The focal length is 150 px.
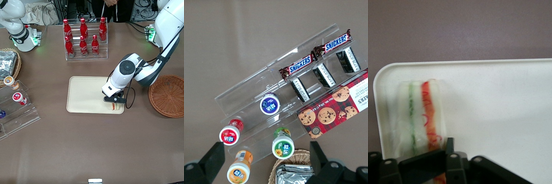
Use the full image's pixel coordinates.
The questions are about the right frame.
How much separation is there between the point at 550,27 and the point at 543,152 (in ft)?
0.713

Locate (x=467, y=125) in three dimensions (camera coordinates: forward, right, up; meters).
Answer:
(0.234, 0.012, -0.052)

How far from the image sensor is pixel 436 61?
0.218m

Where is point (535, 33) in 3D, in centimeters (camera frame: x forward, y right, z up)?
(23.8, 12.4, 9.6)

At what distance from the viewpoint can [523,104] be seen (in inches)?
9.56

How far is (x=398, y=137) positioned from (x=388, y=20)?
15.9 cm

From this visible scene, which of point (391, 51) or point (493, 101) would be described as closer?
point (391, 51)

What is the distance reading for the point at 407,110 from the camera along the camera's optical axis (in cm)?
18.6

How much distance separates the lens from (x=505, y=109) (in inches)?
9.43

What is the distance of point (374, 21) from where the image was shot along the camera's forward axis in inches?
8.25

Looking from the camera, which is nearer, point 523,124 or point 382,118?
point 382,118

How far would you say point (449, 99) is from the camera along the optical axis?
0.746 feet

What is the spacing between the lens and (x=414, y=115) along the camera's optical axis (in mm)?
184

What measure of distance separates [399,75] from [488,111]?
0.472ft

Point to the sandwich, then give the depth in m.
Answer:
(421,115), 0.184 m

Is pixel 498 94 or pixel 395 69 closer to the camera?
pixel 395 69

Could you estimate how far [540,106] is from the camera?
249 millimetres

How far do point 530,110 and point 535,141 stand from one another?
0.059m
